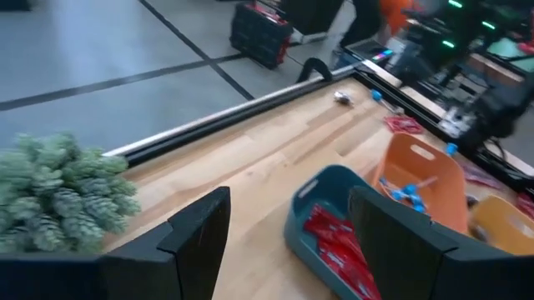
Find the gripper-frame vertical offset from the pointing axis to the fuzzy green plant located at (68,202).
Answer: The gripper should go 68 mm down.
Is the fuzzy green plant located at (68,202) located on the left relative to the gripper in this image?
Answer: yes
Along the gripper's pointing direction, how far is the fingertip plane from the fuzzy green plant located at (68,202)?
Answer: Close to 111 mm.
